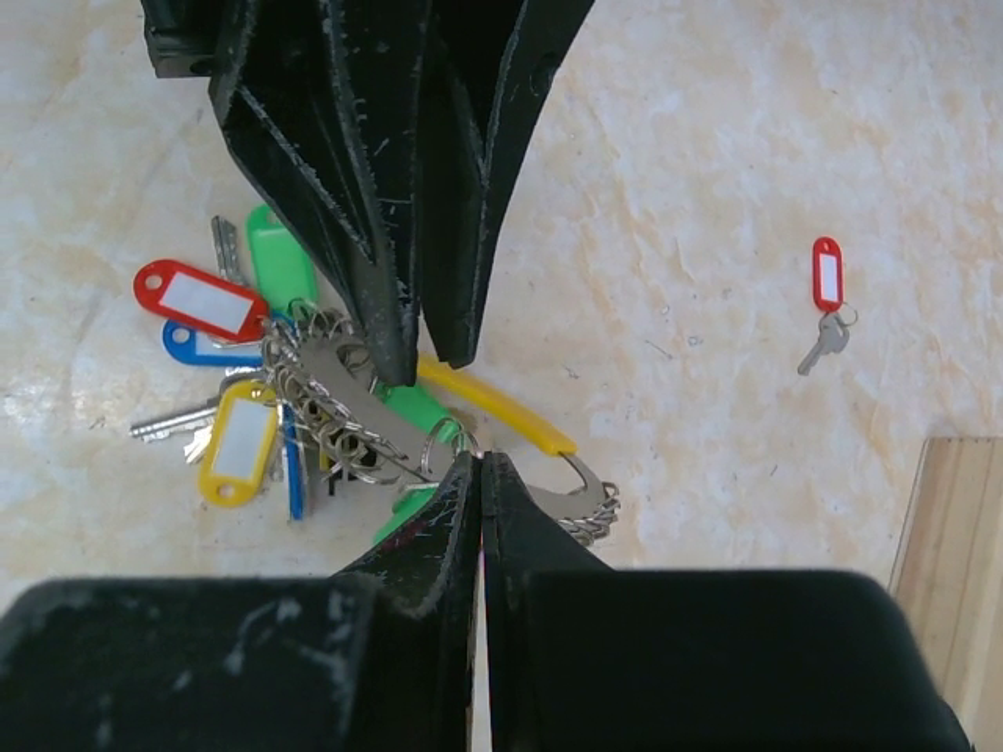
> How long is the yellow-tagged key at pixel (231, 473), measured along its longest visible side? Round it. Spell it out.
five centimetres
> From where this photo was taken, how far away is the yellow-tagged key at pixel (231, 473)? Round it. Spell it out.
twenty-three centimetres
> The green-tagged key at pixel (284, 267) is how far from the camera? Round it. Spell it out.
twenty-four centimetres
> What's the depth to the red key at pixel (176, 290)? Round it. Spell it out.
twenty-three centimetres
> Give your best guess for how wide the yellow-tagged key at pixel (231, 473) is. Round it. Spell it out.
two centimetres
